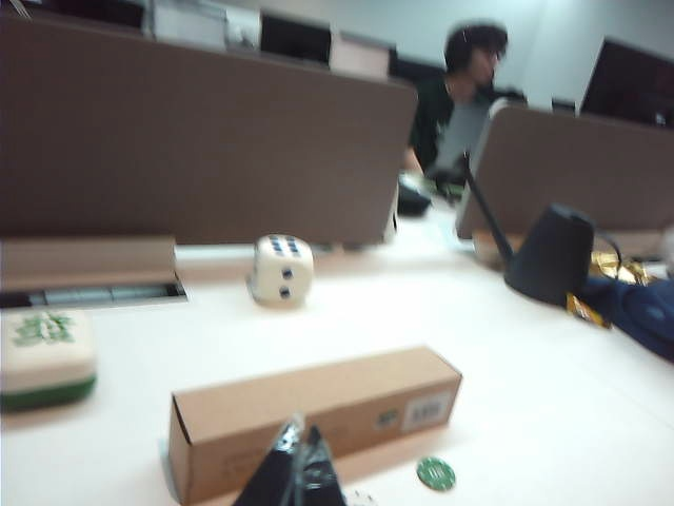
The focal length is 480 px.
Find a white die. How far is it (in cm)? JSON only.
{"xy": [281, 276], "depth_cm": 69.3}
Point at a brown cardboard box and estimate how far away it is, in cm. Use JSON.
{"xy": [369, 401], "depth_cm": 45.2}
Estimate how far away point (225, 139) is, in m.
0.73
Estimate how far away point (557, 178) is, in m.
1.13
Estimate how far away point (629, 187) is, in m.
1.27
